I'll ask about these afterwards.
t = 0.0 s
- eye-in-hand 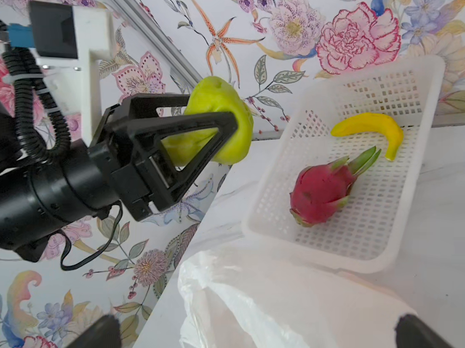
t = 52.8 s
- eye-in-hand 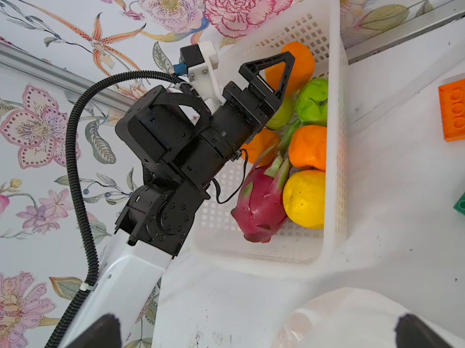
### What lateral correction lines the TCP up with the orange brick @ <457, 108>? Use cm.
right: 23.4

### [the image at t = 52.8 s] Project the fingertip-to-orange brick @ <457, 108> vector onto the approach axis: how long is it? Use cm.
25.0

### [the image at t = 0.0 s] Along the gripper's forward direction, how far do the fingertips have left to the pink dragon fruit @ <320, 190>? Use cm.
33.5

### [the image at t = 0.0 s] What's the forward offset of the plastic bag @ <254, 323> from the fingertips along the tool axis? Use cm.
6.1

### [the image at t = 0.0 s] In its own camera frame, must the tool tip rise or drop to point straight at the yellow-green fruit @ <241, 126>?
up

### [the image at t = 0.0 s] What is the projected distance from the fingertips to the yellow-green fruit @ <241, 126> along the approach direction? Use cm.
16.1

